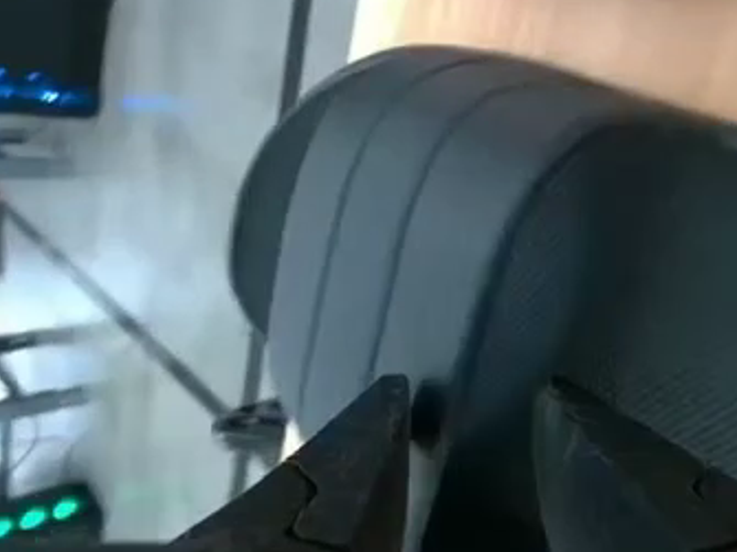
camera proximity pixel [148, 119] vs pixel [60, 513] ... Pixel [148, 119].
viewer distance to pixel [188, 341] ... 2.30 m.
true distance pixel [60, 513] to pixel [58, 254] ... 1.05 m.
